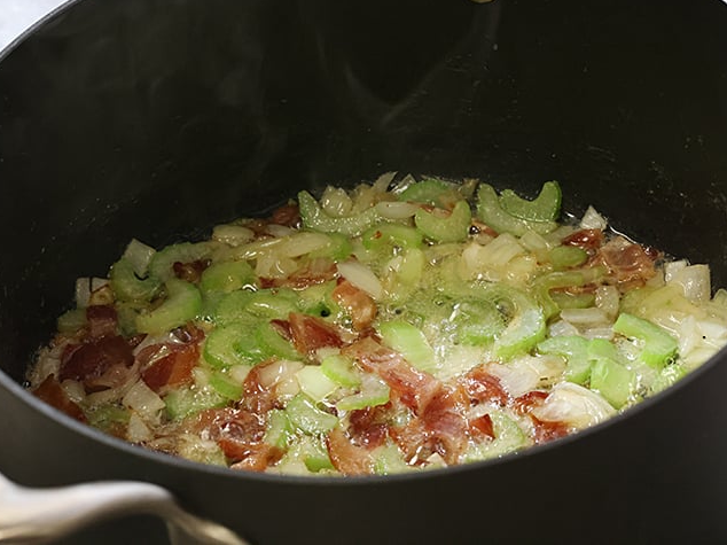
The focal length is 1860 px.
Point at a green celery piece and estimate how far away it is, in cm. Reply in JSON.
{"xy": [331, 222], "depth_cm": 63.2}
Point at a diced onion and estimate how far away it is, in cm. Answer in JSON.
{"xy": [573, 406], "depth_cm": 54.9}
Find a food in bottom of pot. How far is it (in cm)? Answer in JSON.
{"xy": [377, 329], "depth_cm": 58.9}
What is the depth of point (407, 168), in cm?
65.4
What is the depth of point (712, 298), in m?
0.599
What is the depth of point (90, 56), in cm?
58.4
